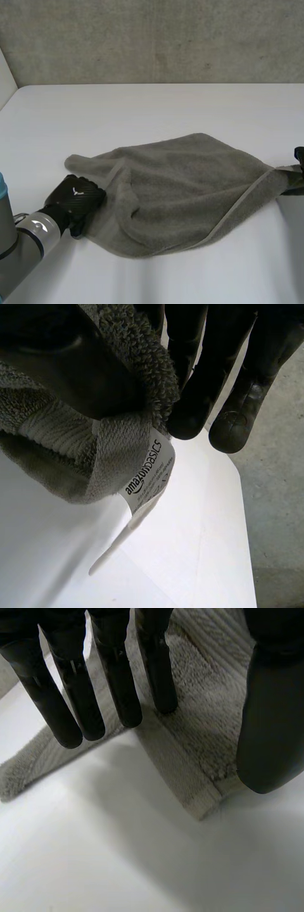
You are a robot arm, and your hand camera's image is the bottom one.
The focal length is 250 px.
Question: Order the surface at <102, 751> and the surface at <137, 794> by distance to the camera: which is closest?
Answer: The surface at <137, 794>.

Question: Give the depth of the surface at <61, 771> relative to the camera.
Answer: 209 mm.

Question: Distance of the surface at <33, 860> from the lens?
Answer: 162 mm.

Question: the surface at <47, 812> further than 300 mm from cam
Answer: No.

